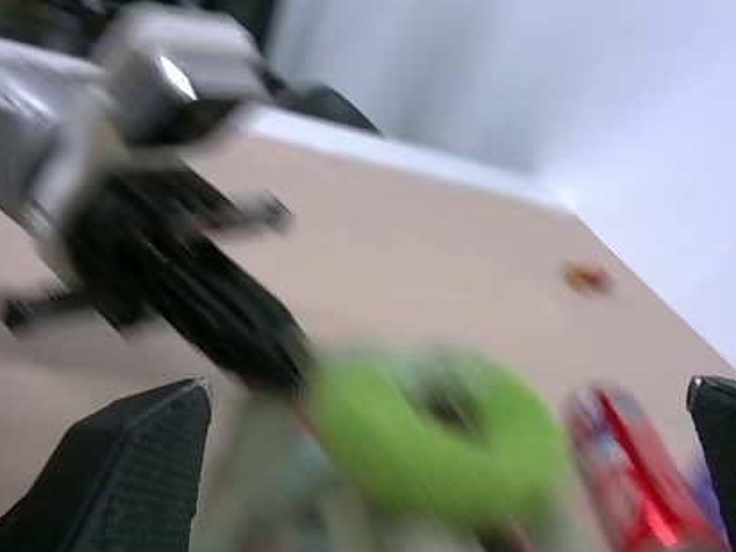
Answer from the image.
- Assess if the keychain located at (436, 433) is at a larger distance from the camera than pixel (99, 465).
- Yep
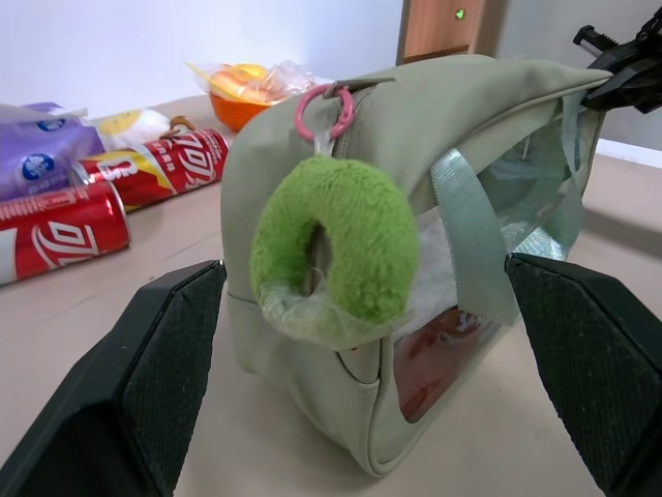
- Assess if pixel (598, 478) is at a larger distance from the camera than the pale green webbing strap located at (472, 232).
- Nope
